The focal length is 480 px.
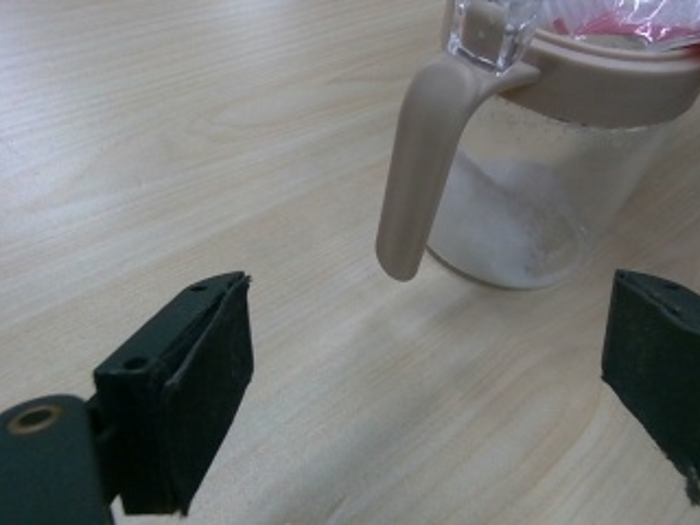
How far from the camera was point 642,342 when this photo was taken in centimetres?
8.2

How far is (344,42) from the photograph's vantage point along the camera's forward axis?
12.27 inches

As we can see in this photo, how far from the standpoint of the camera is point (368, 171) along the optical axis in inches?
8.90

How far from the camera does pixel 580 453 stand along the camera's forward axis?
0.466ft

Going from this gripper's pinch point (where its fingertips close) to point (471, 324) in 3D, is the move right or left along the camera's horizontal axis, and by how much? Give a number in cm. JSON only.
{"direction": "right", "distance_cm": 2.5}

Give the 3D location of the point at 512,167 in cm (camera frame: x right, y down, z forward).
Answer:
(5.1, -2.9, 14.3)

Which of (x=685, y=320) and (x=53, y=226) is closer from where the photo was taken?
(x=685, y=320)

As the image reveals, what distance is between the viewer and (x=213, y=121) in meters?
0.244

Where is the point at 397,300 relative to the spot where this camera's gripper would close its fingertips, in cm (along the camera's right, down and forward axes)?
(-0.2, 0.7, 6.6)

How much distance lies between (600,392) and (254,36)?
0.284m

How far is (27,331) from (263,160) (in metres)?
0.114

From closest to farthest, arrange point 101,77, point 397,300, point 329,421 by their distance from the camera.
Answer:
point 329,421 < point 397,300 < point 101,77

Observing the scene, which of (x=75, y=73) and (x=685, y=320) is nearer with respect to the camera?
(x=685, y=320)

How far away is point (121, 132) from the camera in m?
0.234

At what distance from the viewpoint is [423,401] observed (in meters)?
0.152

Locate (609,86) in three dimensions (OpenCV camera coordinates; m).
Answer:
(0.064, -0.043, 0.111)

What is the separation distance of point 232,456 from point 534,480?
89mm

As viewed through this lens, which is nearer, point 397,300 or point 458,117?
point 458,117

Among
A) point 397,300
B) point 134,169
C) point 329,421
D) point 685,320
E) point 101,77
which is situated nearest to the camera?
point 685,320

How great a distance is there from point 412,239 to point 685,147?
22.2 cm

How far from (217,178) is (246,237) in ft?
0.128

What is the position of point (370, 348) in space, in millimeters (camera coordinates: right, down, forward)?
(8, 30, 164)

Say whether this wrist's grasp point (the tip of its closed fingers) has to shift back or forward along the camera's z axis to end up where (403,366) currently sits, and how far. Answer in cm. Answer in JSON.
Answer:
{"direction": "forward", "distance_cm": 4.8}

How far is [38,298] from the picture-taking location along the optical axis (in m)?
0.171

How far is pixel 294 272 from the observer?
7.26 inches

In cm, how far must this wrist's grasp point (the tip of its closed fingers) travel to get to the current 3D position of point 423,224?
3.0

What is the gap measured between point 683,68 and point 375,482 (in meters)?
0.136
